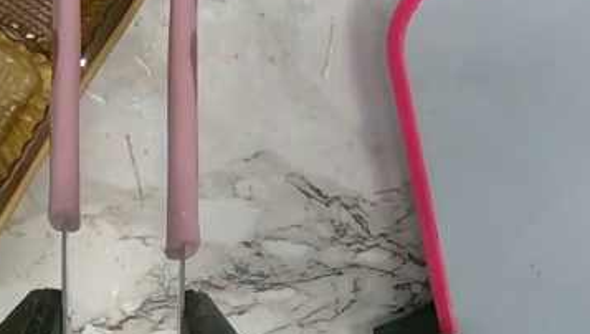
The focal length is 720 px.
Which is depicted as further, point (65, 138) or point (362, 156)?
point (362, 156)

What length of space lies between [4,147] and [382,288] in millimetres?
157

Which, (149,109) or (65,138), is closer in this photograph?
(65,138)

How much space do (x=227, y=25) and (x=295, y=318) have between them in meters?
0.11

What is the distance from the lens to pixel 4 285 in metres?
0.24

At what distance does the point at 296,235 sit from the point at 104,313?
0.256 ft

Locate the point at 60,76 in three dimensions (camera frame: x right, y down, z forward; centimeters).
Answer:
(-4.6, -1.8, 13.8)

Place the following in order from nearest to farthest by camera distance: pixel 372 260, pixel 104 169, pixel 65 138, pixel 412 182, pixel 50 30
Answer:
pixel 65 138
pixel 50 30
pixel 104 169
pixel 412 182
pixel 372 260

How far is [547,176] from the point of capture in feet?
0.82

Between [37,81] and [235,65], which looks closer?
[37,81]

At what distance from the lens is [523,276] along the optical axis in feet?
0.86

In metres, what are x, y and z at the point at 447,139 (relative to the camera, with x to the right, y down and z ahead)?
(0.050, -0.009, 0.260)

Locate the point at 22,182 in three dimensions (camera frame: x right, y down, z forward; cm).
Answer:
(-7.3, 0.4, 18.4)

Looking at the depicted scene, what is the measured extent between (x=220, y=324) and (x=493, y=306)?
17.1 cm

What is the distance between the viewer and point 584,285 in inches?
9.99

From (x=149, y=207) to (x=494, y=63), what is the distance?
4.86 inches

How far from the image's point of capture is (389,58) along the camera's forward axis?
26.0 centimetres

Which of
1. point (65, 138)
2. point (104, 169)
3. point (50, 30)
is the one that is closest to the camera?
point (65, 138)

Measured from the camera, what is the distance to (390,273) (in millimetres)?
294

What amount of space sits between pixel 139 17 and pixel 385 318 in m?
0.15

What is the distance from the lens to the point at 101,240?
249mm

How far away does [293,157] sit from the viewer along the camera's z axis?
10.78 inches

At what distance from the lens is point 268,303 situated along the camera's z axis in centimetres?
27.6
